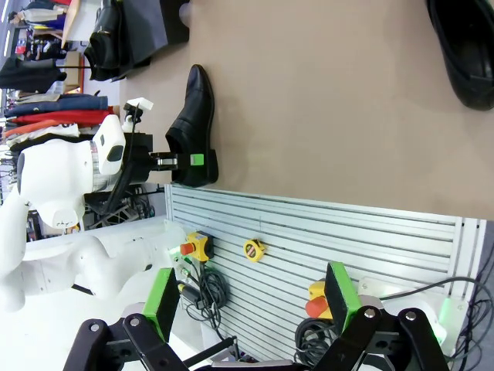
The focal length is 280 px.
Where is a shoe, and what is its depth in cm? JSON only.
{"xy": [187, 135], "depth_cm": 55.6}
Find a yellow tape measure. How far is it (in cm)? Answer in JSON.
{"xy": [255, 249], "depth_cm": 73.9}
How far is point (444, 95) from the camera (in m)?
0.278
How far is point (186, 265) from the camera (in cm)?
96.7
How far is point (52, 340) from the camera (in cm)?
119.2
